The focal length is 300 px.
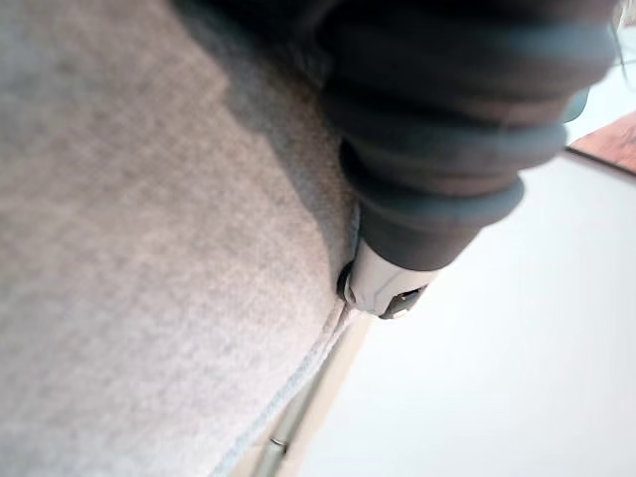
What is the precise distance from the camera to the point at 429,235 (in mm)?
66

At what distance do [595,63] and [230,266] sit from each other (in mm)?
67

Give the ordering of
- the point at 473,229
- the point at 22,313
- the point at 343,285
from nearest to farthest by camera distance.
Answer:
1. the point at 22,313
2. the point at 473,229
3. the point at 343,285

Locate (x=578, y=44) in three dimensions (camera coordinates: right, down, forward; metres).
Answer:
(0.031, -0.024, 0.036)

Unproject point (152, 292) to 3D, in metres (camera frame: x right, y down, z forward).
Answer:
(-0.031, 0.008, 0.055)

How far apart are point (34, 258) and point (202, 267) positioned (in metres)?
0.02

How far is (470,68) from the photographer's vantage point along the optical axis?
4.3cm

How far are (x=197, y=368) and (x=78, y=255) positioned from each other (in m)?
0.03

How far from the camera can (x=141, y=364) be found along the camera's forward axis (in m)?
0.06

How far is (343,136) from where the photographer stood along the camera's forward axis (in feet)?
0.21

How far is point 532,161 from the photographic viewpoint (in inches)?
2.23

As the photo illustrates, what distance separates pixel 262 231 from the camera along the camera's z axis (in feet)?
0.22

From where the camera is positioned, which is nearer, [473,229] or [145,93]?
[145,93]

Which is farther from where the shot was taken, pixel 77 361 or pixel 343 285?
pixel 343 285

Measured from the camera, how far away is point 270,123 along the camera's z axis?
60mm

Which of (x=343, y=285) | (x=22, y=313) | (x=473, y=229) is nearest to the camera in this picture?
(x=22, y=313)

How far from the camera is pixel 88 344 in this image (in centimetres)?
4.9

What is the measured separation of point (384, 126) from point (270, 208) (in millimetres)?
30

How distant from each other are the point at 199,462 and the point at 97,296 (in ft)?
0.14

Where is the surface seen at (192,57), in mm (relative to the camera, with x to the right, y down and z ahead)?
(-22, -31, 49)

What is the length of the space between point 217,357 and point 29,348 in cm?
3.1

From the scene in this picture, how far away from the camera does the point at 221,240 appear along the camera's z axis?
0.06 m

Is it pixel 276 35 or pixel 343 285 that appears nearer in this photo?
pixel 276 35
